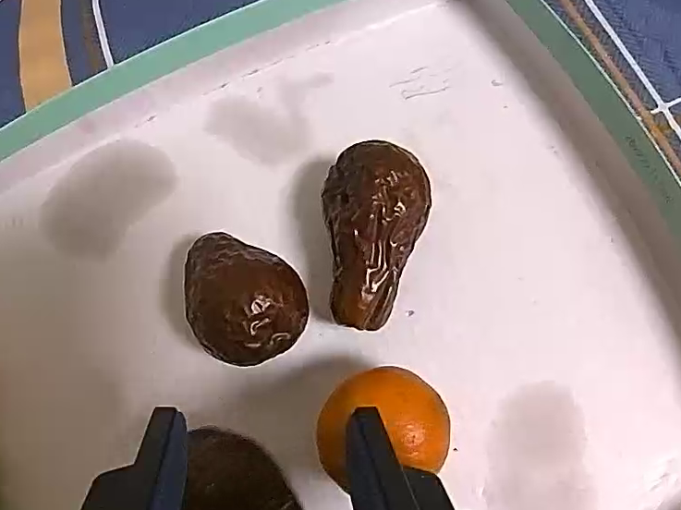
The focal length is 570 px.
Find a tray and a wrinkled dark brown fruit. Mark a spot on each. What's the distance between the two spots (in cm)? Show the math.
Tray: pixel (573, 312), depth ≈ 15.6 cm
Wrinkled dark brown fruit: pixel (378, 191), depth ≈ 15.2 cm
Difference across the image ≈ 7.3 cm
Depth difference = 15.6 - 15.2 = 0.4 cm
Total distance = √(difference across the image² + depth difference²) = √(7.3² + 0.4²) = 7.3 cm
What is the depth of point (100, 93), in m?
0.206
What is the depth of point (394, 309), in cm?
17.1
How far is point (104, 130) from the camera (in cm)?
22.0
